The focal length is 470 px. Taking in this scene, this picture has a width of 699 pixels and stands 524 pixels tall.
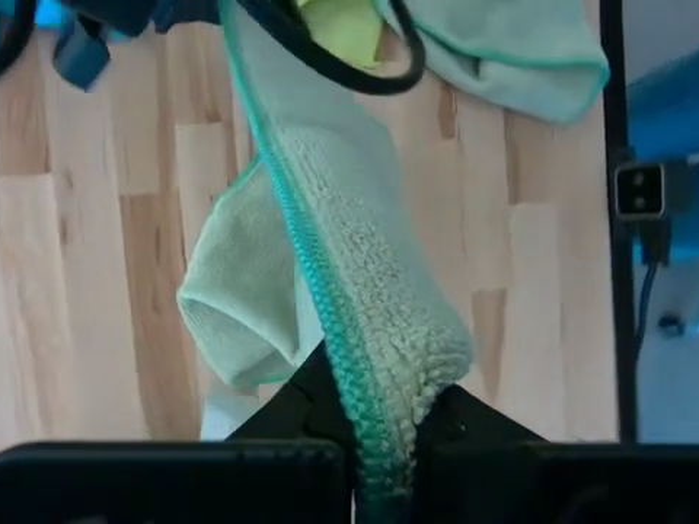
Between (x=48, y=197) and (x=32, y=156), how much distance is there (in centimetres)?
3.0

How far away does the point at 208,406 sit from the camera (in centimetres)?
35.4

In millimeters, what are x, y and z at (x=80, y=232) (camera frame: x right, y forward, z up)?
(-194, 328, 22)

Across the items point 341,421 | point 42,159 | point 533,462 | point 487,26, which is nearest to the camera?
point 533,462

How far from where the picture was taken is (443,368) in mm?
82

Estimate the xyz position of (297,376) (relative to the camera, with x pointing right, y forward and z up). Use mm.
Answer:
(-9, 76, -19)

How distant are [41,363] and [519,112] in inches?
16.53

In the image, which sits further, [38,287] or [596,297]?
[596,297]

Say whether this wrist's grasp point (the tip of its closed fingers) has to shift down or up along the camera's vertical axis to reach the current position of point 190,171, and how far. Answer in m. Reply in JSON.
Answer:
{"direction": "up", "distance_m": 0.088}

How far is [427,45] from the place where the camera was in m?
0.37

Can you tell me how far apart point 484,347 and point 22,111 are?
39.7cm

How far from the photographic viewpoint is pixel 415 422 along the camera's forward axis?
0.216 feet

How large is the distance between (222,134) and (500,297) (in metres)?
0.26

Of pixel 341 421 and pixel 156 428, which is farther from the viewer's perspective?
pixel 156 428

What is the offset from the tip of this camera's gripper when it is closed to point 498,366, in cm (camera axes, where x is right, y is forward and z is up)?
(12.3, 29.9, -6.9)

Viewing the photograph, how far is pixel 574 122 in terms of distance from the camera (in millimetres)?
411

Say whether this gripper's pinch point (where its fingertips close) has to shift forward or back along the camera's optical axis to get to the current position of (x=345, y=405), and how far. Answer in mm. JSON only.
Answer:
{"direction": "back", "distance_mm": 42}

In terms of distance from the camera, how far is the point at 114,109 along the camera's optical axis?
1.083 feet

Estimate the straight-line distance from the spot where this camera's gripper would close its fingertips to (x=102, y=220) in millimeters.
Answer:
292

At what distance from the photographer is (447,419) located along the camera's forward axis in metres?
0.06

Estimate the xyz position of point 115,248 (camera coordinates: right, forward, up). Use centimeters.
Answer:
(-17.1, 33.4, 1.0)

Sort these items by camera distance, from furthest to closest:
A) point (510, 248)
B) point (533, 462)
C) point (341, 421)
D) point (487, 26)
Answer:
point (510, 248)
point (487, 26)
point (341, 421)
point (533, 462)

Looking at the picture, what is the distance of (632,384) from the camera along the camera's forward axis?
43.9 centimetres

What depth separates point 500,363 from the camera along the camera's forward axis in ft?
1.34

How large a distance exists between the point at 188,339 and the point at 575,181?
346 millimetres

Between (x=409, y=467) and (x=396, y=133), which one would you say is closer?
(x=409, y=467)

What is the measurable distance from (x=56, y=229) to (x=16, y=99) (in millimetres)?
94
